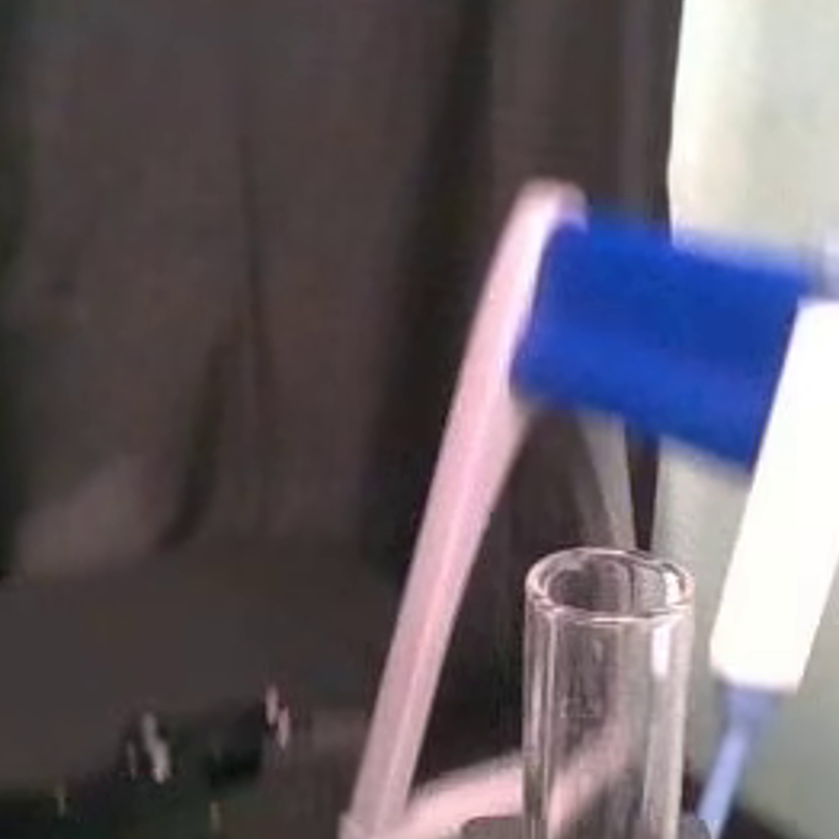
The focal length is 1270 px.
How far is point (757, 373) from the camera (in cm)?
39.4
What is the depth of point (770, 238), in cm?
87.5
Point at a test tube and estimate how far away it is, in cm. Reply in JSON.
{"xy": [594, 827], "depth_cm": 13.8}
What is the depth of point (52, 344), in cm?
73.0
